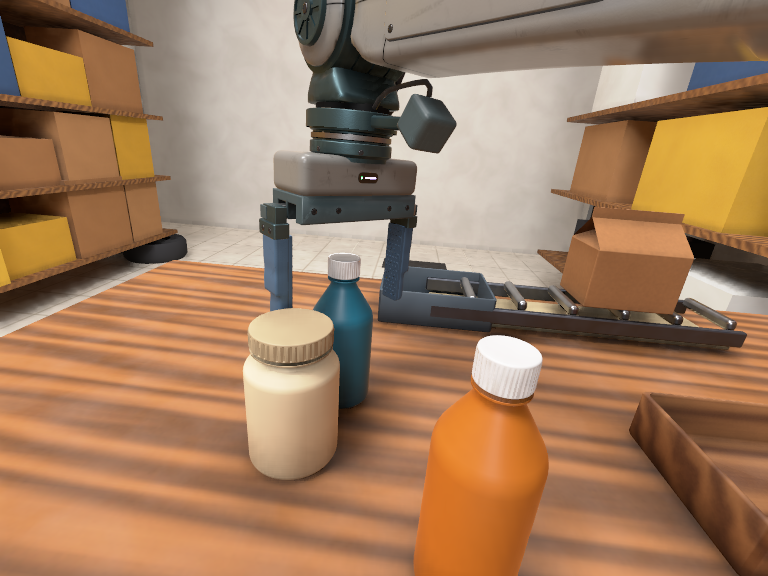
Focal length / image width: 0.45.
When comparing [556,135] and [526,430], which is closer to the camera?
[526,430]

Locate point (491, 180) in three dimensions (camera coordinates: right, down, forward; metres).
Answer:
(1.173, -1.173, 3.988)

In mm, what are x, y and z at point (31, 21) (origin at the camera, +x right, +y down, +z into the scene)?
(-2198, -1662, 2280)

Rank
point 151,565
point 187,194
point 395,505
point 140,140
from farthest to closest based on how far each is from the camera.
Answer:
point 187,194
point 140,140
point 395,505
point 151,565

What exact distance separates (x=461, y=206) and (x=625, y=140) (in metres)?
2.086

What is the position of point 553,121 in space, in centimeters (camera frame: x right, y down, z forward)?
(173.5, -170.4, 374.3)

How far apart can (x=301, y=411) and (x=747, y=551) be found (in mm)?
283

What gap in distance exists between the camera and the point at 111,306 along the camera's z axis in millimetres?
504

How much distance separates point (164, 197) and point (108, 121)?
208.5cm

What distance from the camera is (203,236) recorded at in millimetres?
3938

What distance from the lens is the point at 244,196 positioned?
13.981ft

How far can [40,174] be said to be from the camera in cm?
203.0

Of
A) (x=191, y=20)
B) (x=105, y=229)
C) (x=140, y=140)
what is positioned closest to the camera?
(x=105, y=229)

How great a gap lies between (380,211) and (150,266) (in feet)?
10.640

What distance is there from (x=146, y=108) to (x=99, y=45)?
191.8 cm

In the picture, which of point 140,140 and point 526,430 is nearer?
point 526,430

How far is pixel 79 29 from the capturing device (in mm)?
2383

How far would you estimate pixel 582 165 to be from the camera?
2553mm

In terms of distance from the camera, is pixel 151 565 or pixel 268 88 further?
pixel 268 88

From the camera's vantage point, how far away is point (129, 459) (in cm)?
27.2

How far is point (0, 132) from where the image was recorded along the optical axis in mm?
2106

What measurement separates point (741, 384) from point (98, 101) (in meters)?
3.239

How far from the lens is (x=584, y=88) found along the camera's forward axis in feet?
11.880
